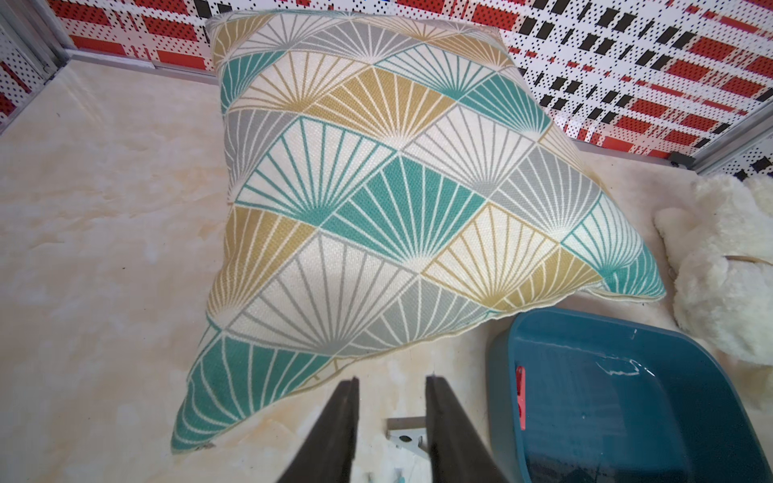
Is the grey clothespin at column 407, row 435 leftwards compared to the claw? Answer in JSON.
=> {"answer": false}
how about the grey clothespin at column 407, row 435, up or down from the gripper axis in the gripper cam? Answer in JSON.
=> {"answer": "down"}
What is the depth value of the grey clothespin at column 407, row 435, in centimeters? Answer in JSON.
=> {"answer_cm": 25.0}
